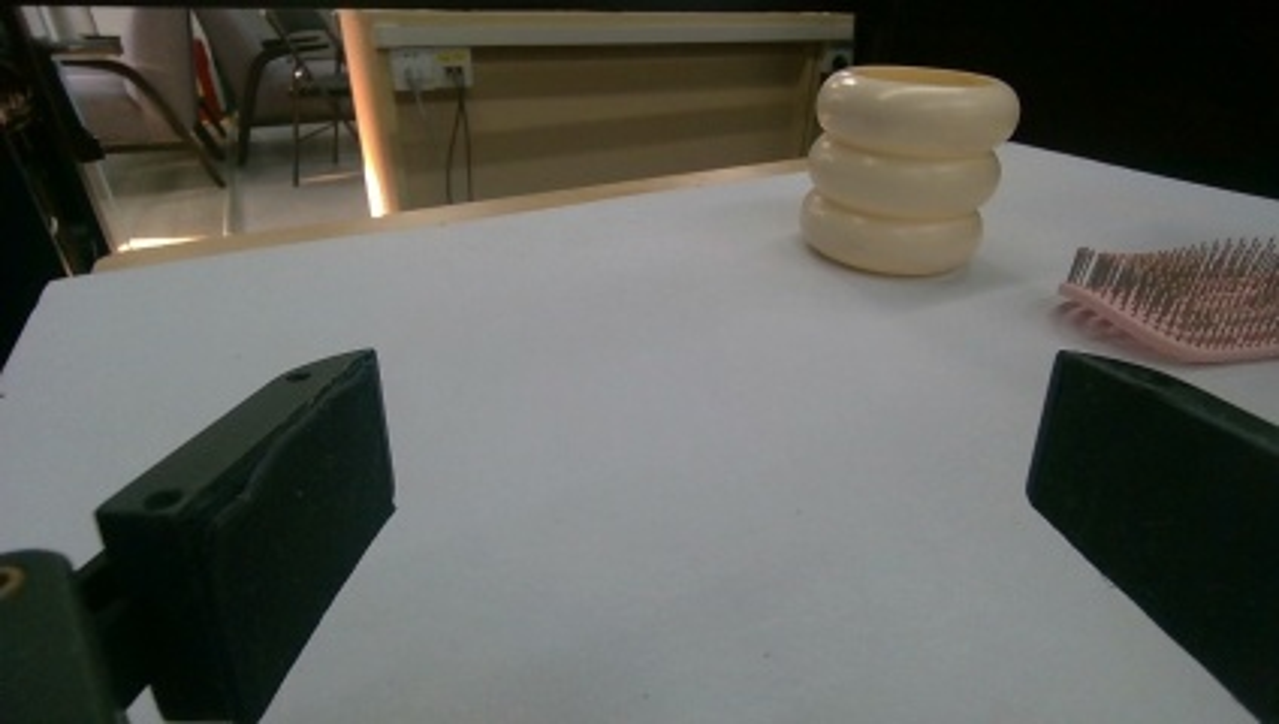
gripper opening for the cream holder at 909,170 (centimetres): 10
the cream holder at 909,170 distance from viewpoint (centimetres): 33
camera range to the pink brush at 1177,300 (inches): 12
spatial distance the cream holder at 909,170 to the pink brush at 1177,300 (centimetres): 14
